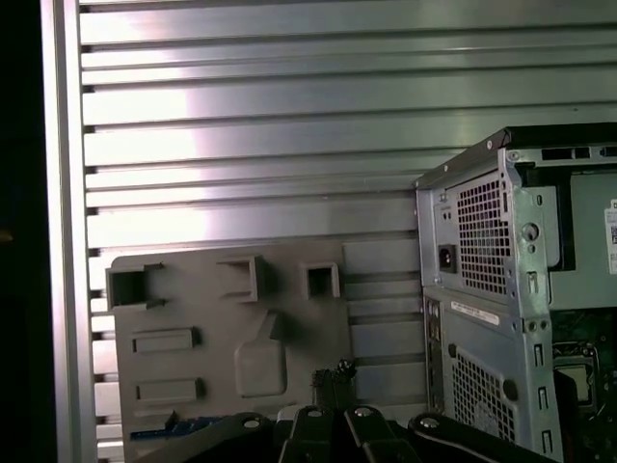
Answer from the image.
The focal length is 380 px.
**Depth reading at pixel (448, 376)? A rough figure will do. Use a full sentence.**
Pixel (448, 376) has a depth from the camera of 12 inches.

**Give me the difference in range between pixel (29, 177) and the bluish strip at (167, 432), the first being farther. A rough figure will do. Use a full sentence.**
From the viewpoint, pixel (29, 177) is farther than the bluish strip at (167, 432) by approximately 32 inches.

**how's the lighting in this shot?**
uneven, with bright glare on the metal

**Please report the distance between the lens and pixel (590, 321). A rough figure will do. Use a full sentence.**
Along the camera's viewing axis, pixel (590, 321) is 14 inches out.

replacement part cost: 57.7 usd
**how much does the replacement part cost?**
the replacement part costs 57.7 usd.

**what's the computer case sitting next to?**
a grey plate with molded slots

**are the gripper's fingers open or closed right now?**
looks mostly closed

